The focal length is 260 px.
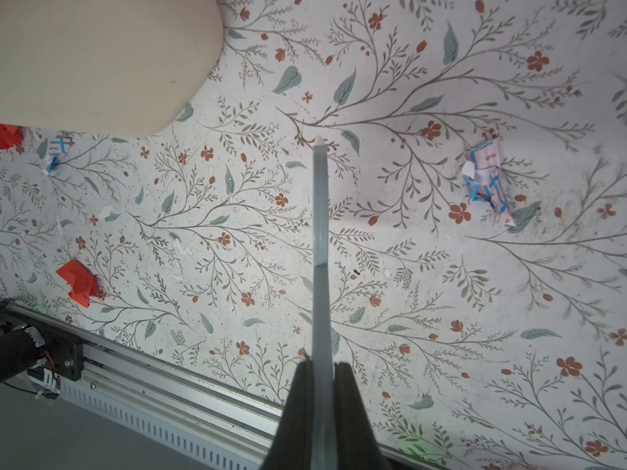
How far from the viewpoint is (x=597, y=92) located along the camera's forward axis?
0.19 m

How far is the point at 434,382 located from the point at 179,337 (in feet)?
1.07

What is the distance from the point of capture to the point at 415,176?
0.806 ft

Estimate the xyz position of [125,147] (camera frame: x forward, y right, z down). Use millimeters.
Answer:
(350, -242, -106)

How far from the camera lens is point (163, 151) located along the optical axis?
0.33 meters

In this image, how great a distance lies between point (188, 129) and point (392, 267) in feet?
0.91

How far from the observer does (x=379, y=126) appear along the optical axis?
0.25 metres

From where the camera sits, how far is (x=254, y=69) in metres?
0.28

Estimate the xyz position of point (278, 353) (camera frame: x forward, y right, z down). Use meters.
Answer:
(0.327, -0.042, 0.134)

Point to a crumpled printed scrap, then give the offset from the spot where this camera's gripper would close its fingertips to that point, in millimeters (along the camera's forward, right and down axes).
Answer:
(487,179), offset (127, 150, -94)

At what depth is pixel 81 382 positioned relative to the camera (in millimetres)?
452

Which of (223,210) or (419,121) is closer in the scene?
(419,121)

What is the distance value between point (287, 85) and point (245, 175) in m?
0.10

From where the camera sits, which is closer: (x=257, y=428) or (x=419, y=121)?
(x=419, y=121)

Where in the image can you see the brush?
[319,244]

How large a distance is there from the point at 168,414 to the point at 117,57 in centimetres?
42.7

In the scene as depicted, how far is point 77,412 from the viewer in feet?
1.55

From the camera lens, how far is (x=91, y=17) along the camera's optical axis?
181 millimetres
